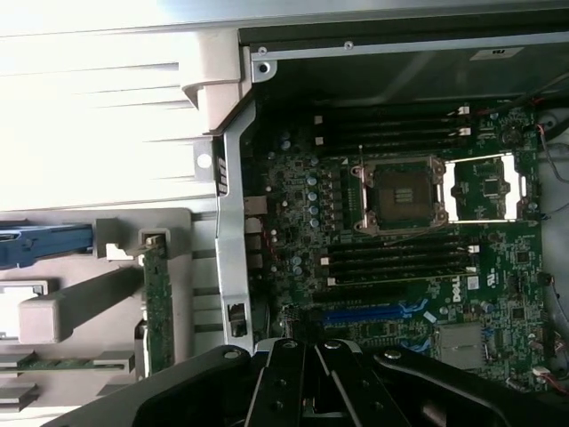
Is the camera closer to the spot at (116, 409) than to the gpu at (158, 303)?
yes
